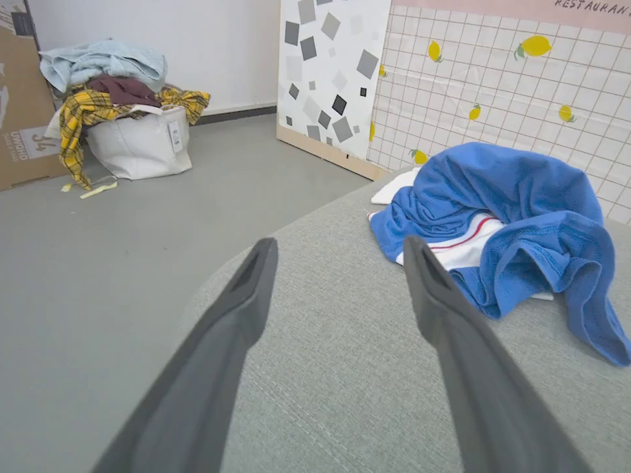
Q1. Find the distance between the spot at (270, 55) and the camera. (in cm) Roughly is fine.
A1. 184 centimeters

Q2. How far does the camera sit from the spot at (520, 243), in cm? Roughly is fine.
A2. 25 centimeters

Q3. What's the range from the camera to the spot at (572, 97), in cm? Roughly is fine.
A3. 78 centimeters

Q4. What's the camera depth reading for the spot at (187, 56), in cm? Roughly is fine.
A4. 154 centimeters

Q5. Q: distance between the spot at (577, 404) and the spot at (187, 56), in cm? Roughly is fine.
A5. 184 centimeters

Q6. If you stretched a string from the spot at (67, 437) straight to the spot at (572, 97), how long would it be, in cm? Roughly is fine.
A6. 131 centimeters

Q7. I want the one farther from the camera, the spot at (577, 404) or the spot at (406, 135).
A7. the spot at (406, 135)

